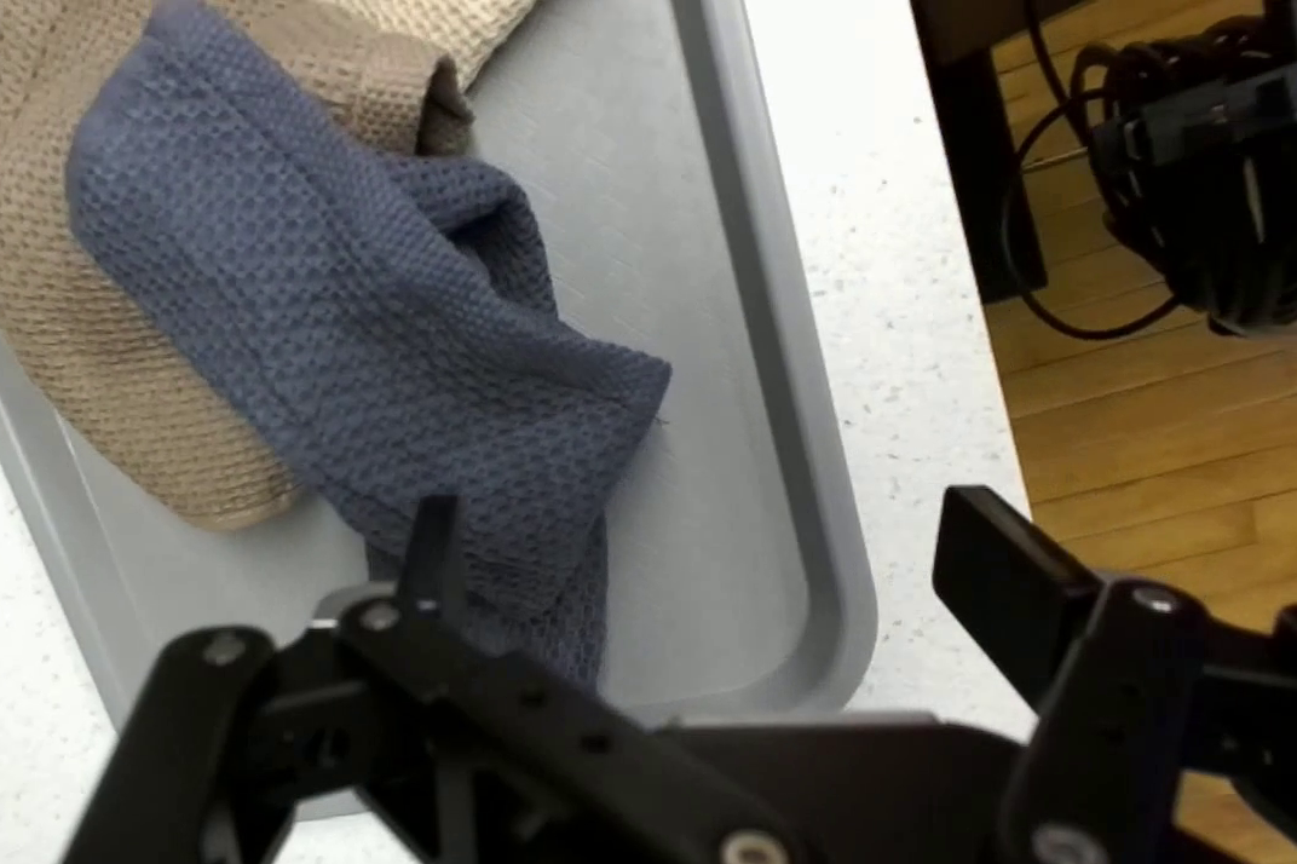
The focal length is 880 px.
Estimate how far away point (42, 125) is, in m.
0.254
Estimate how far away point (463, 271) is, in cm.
22.2
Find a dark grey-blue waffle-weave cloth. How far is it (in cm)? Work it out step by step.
Position in the image: (329, 264)
Endpoints: (120, 66), (602, 511)
Apparent size = sqrt((602 - 120)**2 + (511 - 66)**2) = 656 px
Actual size ~ 17.4 cm
Depth = focal length * actual size / apparent size = 880 * 17.4 / 656 = 23.3 cm
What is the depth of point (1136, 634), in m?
0.098
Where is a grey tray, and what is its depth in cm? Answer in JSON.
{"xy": [744, 594], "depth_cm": 31.9}
